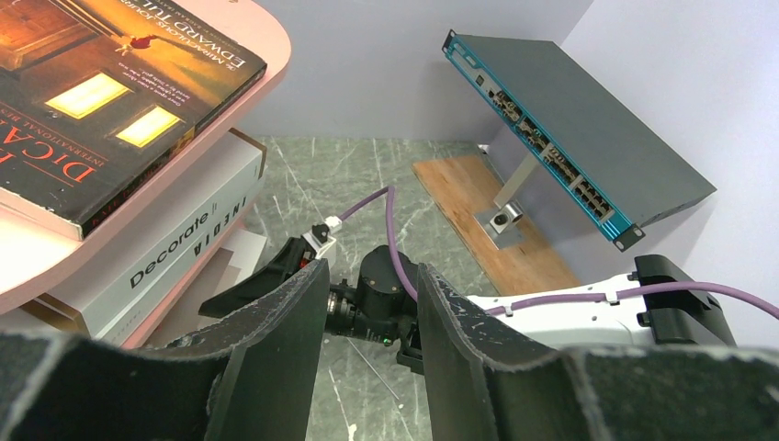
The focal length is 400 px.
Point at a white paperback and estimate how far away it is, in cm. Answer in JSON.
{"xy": [79, 307], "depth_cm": 24.8}
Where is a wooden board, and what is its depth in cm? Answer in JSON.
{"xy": [525, 270], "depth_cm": 83.5}
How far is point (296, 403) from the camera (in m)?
0.096
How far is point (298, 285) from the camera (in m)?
0.113
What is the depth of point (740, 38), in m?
0.645
